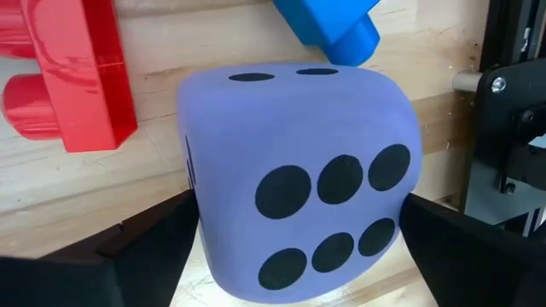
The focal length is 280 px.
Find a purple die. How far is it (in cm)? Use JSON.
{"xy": [298, 205], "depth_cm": 8.4}
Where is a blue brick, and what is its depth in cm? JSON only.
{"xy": [328, 31], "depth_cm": 12.0}
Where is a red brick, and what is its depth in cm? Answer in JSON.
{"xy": [73, 77], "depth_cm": 9.8}
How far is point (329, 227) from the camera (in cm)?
9.2
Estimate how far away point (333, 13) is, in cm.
11.8
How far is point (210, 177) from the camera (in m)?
0.078
